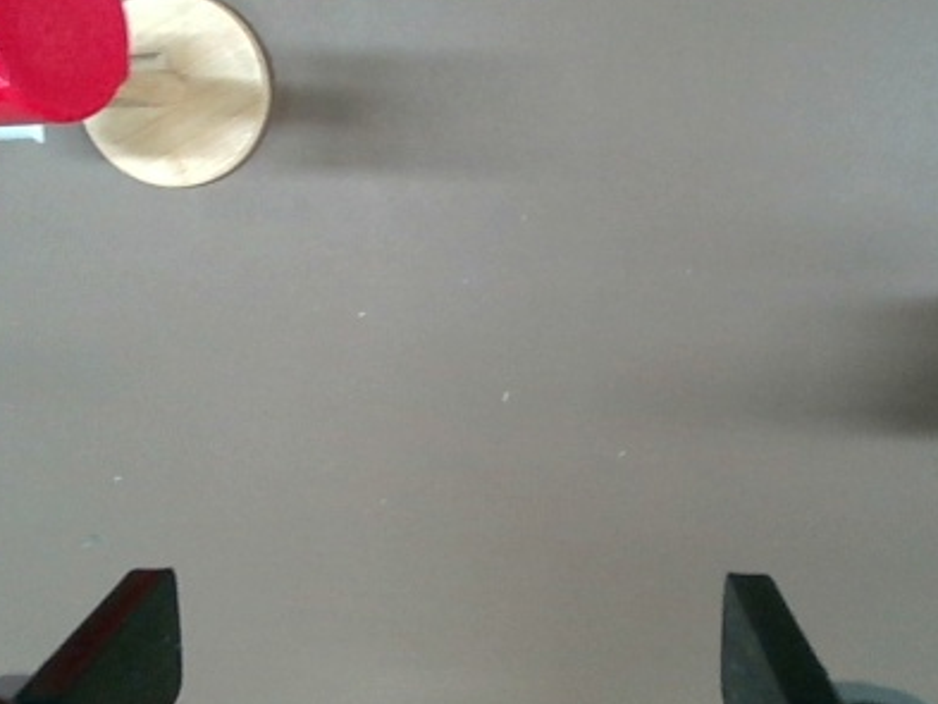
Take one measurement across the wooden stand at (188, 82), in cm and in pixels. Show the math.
True span ≈ 12.2 cm
Endpoints: (154, 185), (215, 4)
Apparent span = √((215 - 154)² + (185 - 4)²) = 191 px
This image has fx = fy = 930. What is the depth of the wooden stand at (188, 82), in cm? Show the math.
Depth = focal length · true span / apparent span = 930 · 12.2 / 191 = 59.4 cm
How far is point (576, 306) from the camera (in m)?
0.603
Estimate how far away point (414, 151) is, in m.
0.596
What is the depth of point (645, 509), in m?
0.618
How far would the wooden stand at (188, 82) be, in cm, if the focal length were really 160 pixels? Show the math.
Depth = focal length · true span / apparent span = 160 · 12.2 / 191 = 10.2 cm
